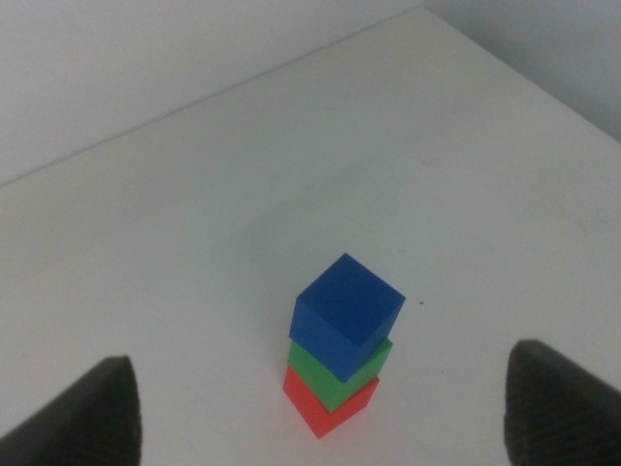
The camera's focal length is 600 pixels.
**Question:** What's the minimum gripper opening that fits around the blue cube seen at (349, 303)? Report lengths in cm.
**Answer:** 5.5 centimetres or so.

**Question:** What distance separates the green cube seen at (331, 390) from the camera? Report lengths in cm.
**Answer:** I'd say 40.4 centimetres.

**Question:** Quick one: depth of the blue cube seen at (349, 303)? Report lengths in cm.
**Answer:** Approximately 36.8 centimetres.

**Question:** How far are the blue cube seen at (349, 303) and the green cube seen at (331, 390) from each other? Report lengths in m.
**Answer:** My estimate is 0.072 metres.

